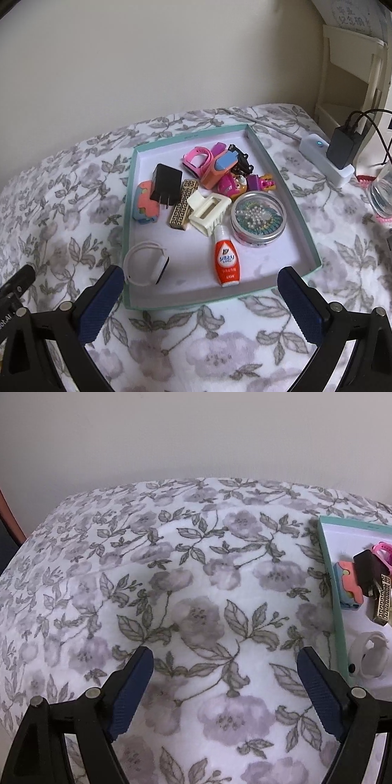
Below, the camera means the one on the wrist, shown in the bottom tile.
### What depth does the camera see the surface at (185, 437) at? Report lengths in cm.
Looks like 43.7 centimetres.

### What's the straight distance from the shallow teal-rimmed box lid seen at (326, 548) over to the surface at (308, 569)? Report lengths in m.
Straight line: 0.042 metres.

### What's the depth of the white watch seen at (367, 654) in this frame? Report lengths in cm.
Looks like 17.4 centimetres.

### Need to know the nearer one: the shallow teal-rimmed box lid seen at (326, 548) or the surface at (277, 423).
Going with the shallow teal-rimmed box lid seen at (326, 548).

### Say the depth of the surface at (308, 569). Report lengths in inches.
Roughly 10.8 inches.

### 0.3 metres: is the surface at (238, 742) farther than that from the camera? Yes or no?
No.

